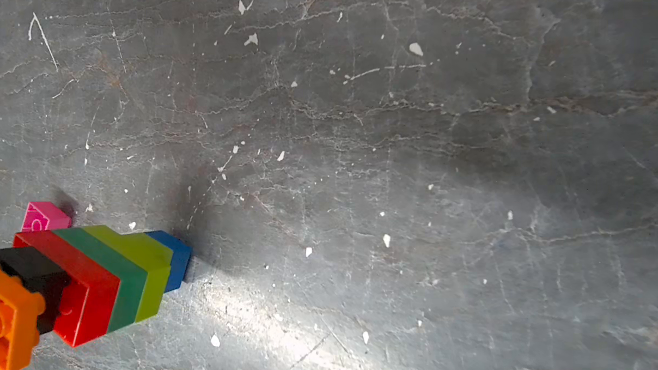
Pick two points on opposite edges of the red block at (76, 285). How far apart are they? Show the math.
Actual size ~ 6.3 cm
Edge pixels: (51, 231), (100, 336)
Size in pixels = sqrt((100 - 51)**2 + (336 - 231)**2) = 116 px
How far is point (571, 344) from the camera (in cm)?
17.9
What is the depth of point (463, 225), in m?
0.200
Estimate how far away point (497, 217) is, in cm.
19.3
